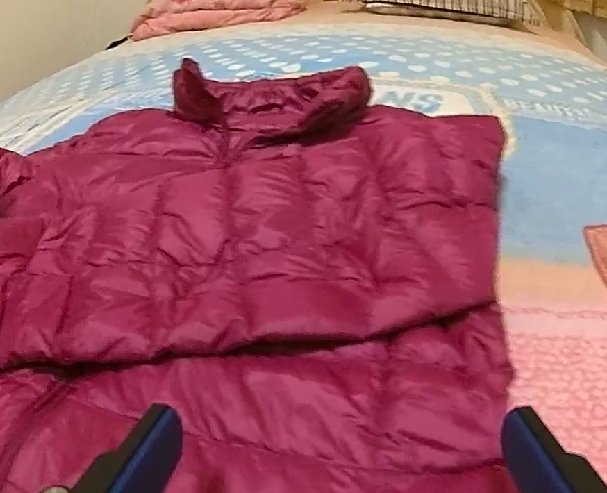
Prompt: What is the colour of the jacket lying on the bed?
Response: The jacket is a deep magenta.

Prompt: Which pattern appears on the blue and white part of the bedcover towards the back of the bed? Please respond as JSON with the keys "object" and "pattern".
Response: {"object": "bedcover", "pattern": "white dots"}

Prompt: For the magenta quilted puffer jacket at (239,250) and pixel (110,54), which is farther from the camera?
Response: pixel (110,54)

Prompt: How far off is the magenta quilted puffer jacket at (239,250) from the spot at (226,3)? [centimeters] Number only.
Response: 128.7

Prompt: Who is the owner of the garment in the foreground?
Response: The photo cannot show this.

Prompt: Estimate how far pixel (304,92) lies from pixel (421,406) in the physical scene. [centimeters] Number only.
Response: 36.2

